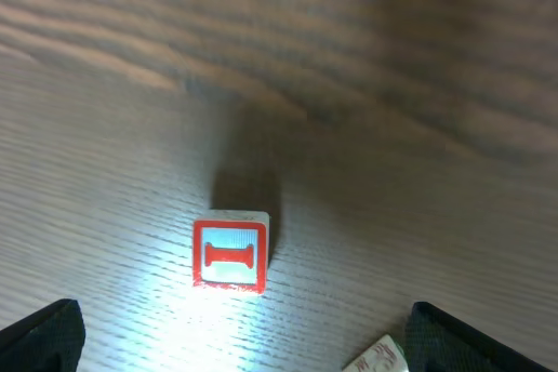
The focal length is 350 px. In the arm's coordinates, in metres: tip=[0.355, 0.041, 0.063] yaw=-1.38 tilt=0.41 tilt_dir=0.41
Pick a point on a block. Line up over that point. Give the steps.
Block: at (229, 231)
Where the gripper would land: (248, 274)
Gap right in the image ≈ -0.008 m
Gap up in the image ≈ 0.017 m
Image right, in the arm's axes = (cos(yaw), sin(yaw)) = (cos(-1.38), sin(-1.38)) = (0.190, -0.982)
Image up, in the arm's axes = (-sin(yaw), cos(yaw)) = (0.982, 0.190)
Move = gap right · image right + gap up · image up = -0.008 · (0.190, -0.982) + 0.017 · (0.982, 0.190) = (0.015, 0.011) m
Target = tip + move = (0.355, 0.041) + (0.015, 0.011) = (0.370, 0.052) m
Length of the move = √(0.015² + 0.011²) = 0.019 m
Lined up to begin with (within 0.02 m)? 0.019 < 0.02, so yes
